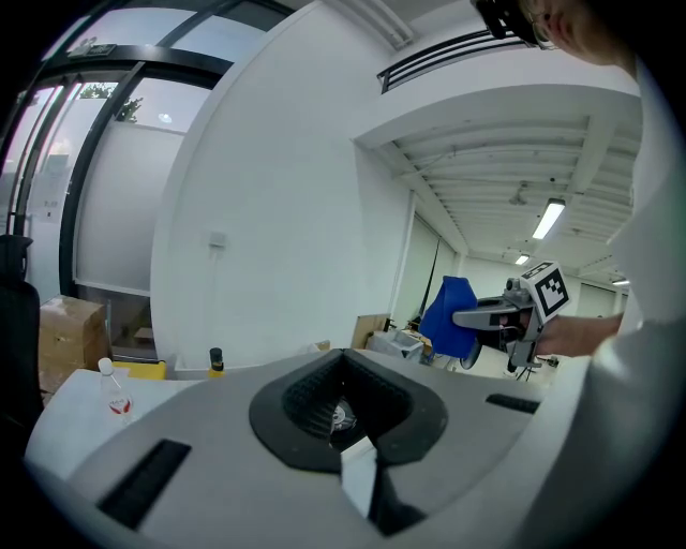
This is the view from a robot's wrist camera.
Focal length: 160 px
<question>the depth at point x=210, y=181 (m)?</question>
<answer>0.722 metres.</answer>
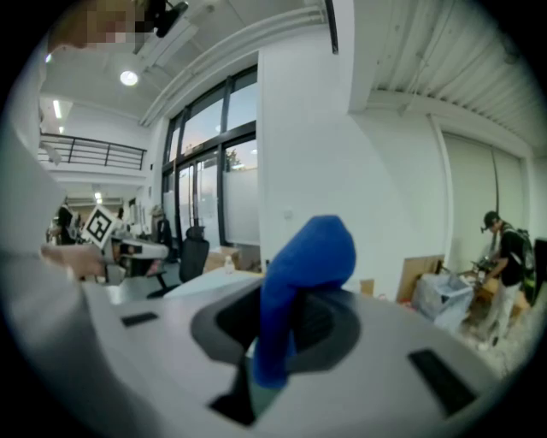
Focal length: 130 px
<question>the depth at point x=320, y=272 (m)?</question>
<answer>0.071 metres.</answer>
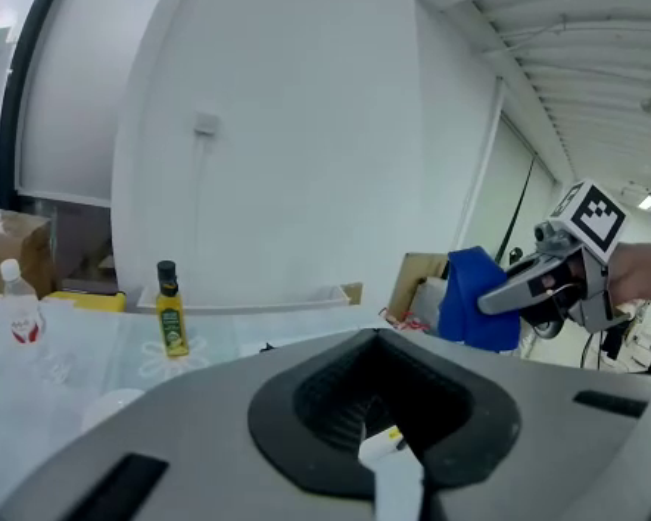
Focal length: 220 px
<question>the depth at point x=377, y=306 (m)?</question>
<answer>1.682 metres.</answer>
